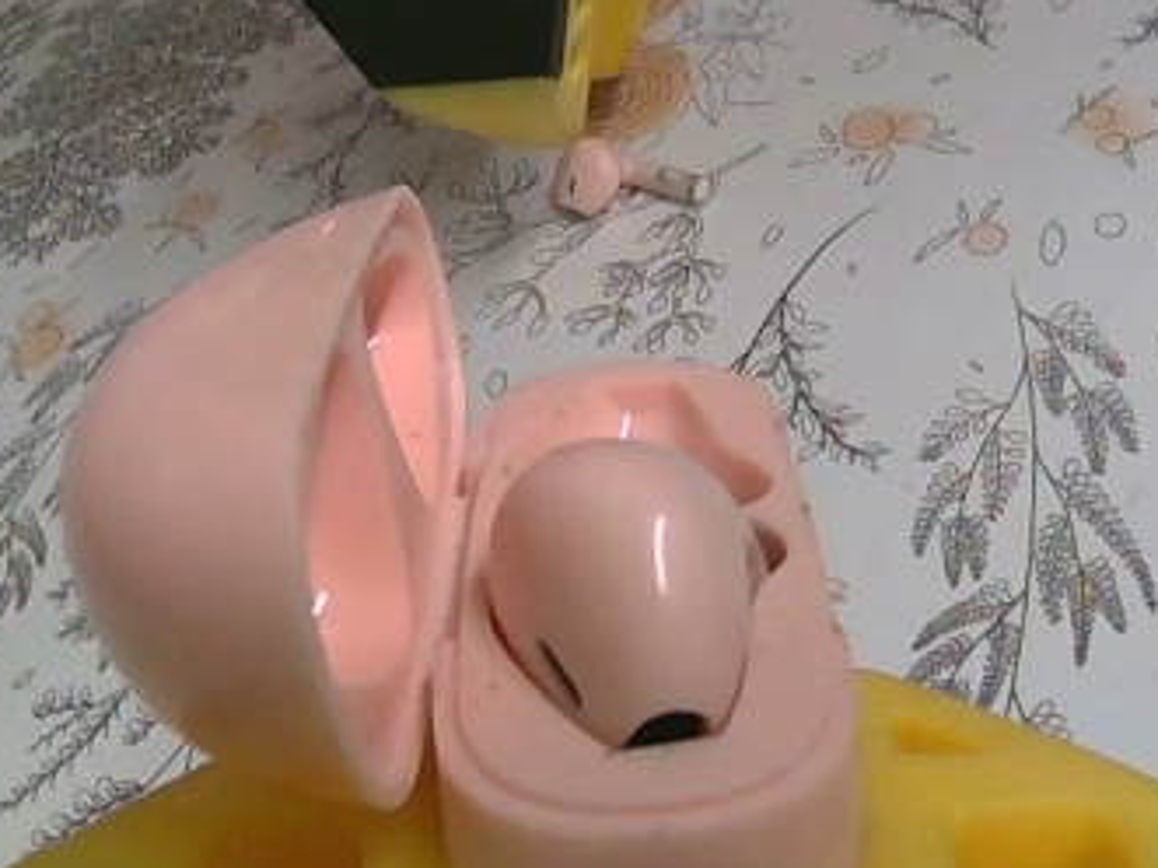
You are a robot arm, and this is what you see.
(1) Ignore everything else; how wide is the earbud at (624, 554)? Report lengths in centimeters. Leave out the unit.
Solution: 1.3
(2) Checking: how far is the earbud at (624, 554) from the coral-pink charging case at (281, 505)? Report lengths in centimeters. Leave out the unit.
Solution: 1.6
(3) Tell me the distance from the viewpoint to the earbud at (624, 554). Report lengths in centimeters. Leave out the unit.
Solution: 6.2
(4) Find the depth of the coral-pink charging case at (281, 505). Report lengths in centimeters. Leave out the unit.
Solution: 5.6
